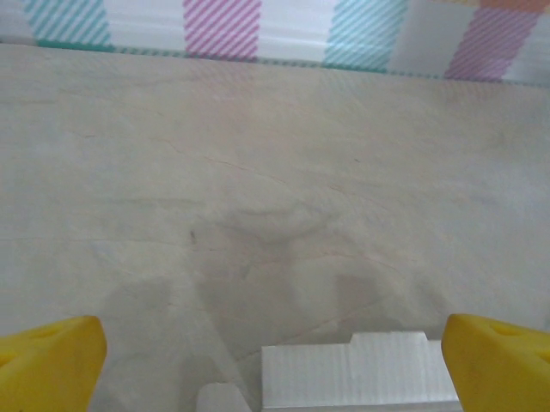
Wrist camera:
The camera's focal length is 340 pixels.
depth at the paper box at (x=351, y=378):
6.6 inches
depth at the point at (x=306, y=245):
8.8 inches
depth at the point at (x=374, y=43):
16.8 inches
